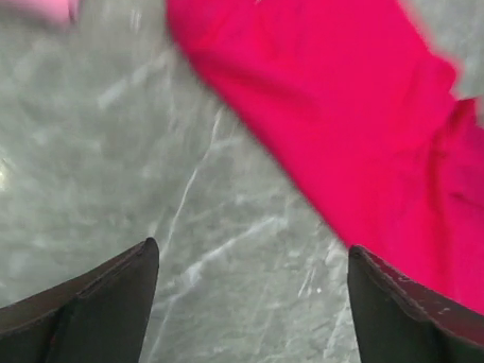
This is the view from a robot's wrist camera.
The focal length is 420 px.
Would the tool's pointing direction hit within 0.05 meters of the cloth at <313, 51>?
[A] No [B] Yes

A

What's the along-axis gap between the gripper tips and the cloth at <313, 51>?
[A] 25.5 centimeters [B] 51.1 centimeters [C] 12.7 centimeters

A

